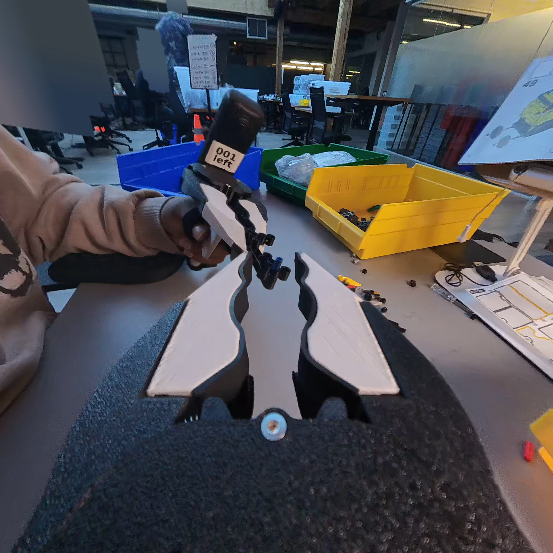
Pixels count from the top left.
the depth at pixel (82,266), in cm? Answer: 32.1 cm.
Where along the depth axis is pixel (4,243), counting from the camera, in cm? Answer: 24.4 cm.
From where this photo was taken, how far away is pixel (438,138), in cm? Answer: 433.5 cm.
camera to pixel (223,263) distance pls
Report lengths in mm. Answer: 373 mm.
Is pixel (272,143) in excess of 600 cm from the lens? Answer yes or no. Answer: No.
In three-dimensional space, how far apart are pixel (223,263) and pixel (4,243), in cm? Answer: 23.9 cm.
